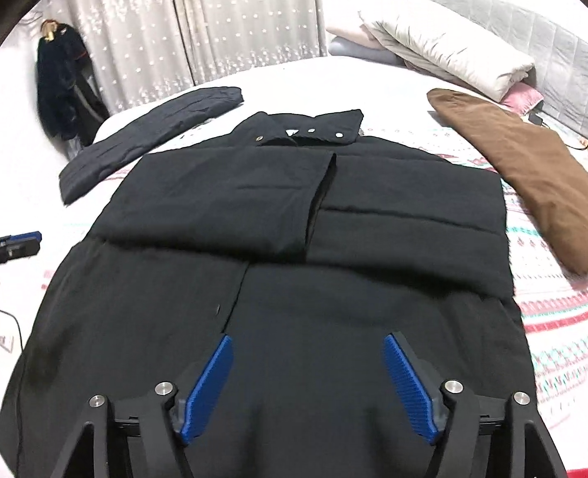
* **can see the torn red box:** no
